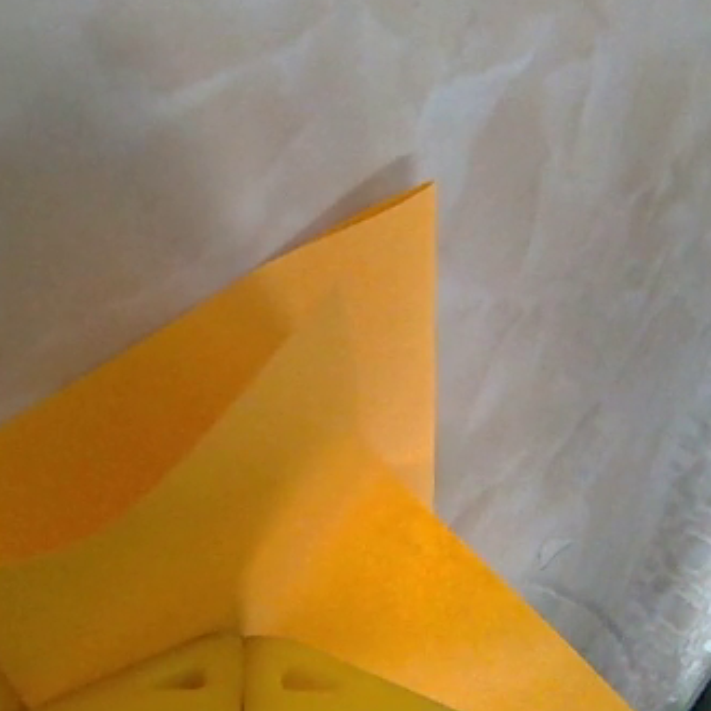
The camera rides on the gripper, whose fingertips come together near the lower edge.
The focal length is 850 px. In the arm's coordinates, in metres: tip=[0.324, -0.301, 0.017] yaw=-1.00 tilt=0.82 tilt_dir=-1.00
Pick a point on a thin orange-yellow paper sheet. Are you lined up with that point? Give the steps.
Thin orange-yellow paper sheet: pixel (227, 480)
Where the gripper would land, going straight down: (229, 671)
Error right in the picture ≈ -0.002 m
Error up in the picture ≈ 0.029 m
Picture right, in the arm's axes = (cos(yaw), sin(yaw)) = (cos(-1.00), sin(-1.00)) = (0.540, -0.841)
Picture up, in the arm's axes = (-sin(yaw), cos(yaw)) = (0.841, 0.540)
Move = error right · picture right + error up · picture up = -0.002 · (0.540, -0.841) + 0.029 · (0.841, 0.540) = (0.023, 0.017) m
Goal = tip + move = (0.324, -0.301) + (0.023, 0.017) = (0.347, -0.284) m
Length of the move = √(0.023² + 0.017²) = 0.029 m
Lined up (within 0.02 m)? 0.029 ≥ 0.02, so no
